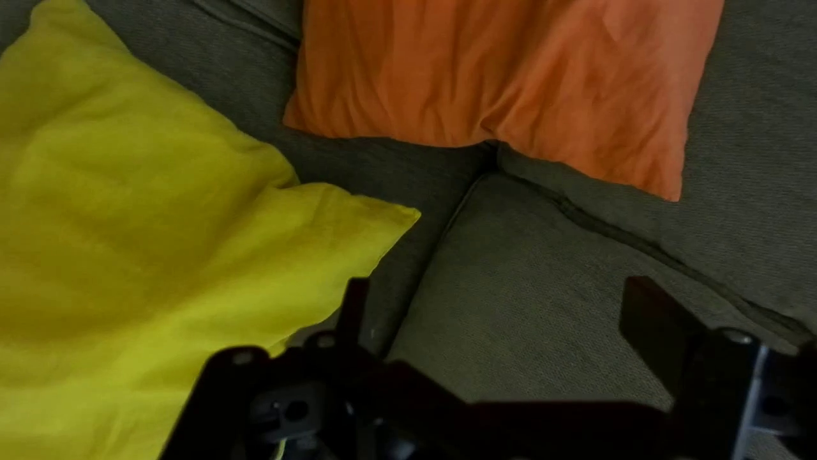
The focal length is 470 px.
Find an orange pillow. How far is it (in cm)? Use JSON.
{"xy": [505, 69], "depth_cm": 40.7}
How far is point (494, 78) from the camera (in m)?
0.414
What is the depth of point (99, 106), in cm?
36.5
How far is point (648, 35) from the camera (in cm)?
37.8
